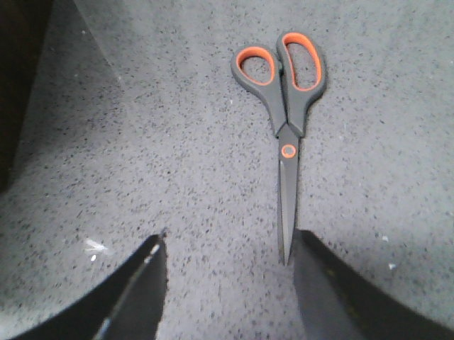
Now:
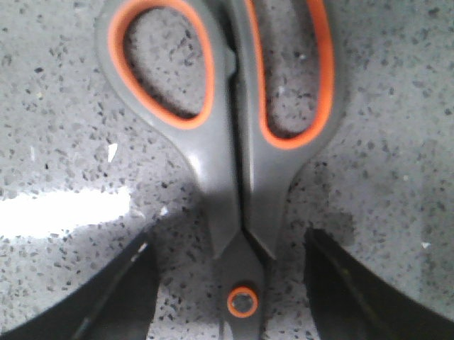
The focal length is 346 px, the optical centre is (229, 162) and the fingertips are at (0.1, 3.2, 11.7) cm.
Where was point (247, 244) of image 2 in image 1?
[289, 128]
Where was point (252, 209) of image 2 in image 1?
[290, 112]
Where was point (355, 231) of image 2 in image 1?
[341, 132]
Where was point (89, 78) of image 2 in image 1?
[225, 78]
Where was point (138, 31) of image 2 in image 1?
[244, 63]
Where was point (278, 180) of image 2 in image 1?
[301, 103]
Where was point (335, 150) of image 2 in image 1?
[327, 100]
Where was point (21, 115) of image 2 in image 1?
[198, 90]
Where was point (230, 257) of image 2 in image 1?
[282, 132]
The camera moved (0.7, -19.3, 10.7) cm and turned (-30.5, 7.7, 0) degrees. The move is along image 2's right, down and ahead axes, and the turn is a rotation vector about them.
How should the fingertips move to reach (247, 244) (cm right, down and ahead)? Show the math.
Same point in image 1: (289, 128)
Lens distortion: small
Without the rotation = (289, 128) rotated by (30.5, -7.7, 0) degrees = (249, -88)
Parallax in y = -88 - 244 = -332 px
Pixels from centre = -88 - 162 = -250 px
Depth = (focal length * move down - pixels from centre * move ahead) / parallax = (346 * (-19.3) - (-250) * 10.7) / (-332) = (-6677.8 - (-2675)) / (-332) = -4002.8 / (-332) = 12.1 cm
Right of the camera = (x - centre x) * depth / focal length = (247 - 229) * 12.1 / 346 = 0.6 cm
Down from the camera = (y - centre y) * depth / focal length = (244 - 162) * 12.1 / 346 = 2.9 cm
Offset = (right, down, depth) - fingertips = (0.6, 2.9, 12.1) - (0.1, 3.2, 11.7) = (0.5, -0.3, 0.4) cm
Would the fingertips close on that exact spot? yes
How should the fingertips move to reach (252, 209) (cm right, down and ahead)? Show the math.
Same point in image 1: (290, 112)
Lens distortion: small
Without the rotation = (290, 112) rotated by (30.5, -7.7, 0) degrees = (251, -113)
Parallax in y = -113 - 209 = -322 px
Pixels from centre = -113 - 162 = -275 px
Depth = (focal length * move down - pixels from centre * move ahead) / parallax = (346 * (-19.3) - (-275) * 10.7) / (-322) = (-6677.8 - (-2942.5)) / (-322) = -3735.3 / (-322) = 11.6 cm
Right of the camera = (x - centre x) * depth / focal length = (252 - 229) * 11.6 / 346 = 0.8 cm
Down from the camera = (y - centre y) * depth / focal length = (209 - 162) * 11.6 / 346 = 1.6 cm
Offset = (right, down, depth) - fingertips = (0.8, 1.6, 11.6) - (0.1, 3.2, 11.7) = (0.7, -1.6, -0.1) cm
Would the fingertips close on that exact spot? maybe
